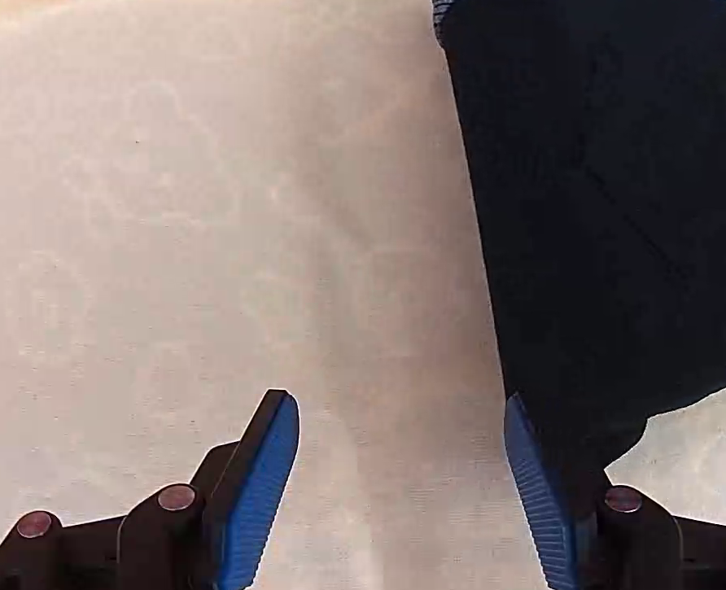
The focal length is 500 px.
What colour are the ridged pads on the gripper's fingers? The ridged pads are blue.
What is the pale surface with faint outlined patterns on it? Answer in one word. Cloth
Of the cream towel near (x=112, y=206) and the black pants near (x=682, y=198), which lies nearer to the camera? The black pants
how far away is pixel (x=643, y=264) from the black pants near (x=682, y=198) 1.2 inches
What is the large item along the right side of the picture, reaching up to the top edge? A dark garment or piece of fabric
